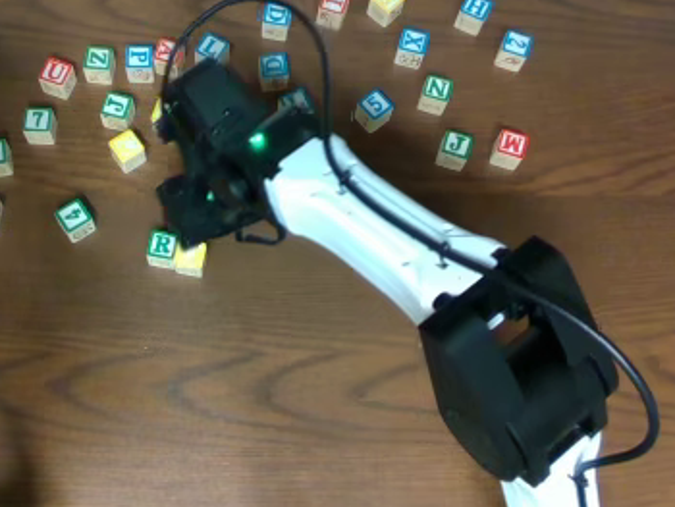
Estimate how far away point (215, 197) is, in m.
0.761
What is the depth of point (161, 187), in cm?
80.3
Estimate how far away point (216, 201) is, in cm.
76.6
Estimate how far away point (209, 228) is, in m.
0.807
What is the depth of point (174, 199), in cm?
80.1
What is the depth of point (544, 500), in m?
0.564
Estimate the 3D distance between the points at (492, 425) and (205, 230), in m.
0.370
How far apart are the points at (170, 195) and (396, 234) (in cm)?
29.9
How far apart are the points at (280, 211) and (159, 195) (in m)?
0.220
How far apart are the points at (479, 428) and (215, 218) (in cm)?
34.7
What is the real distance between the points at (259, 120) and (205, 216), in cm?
13.2
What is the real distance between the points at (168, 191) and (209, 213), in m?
0.043
